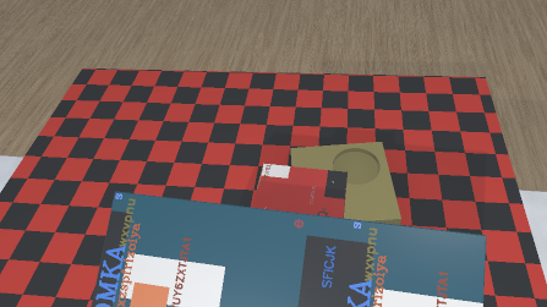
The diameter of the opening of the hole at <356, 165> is 4 cm.
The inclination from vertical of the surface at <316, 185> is 90 degrees.
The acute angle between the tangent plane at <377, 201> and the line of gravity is 90 degrees.
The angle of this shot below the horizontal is 49 degrees.
